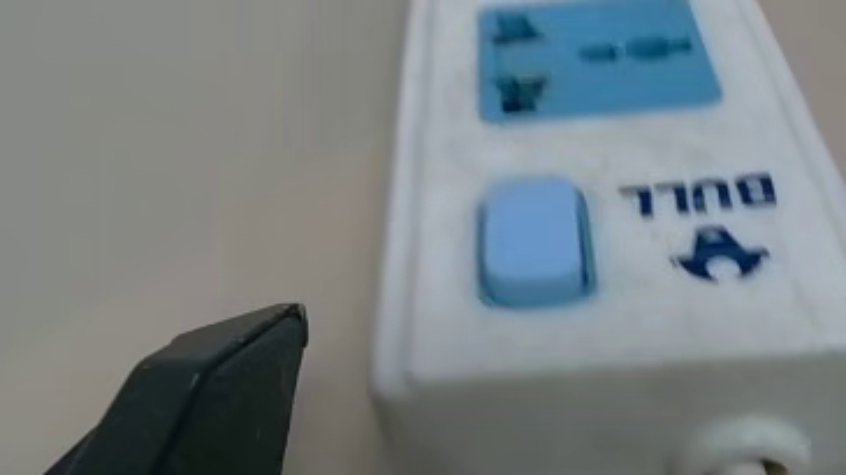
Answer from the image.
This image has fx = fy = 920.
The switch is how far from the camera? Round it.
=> around 4 inches
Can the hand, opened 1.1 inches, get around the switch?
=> yes
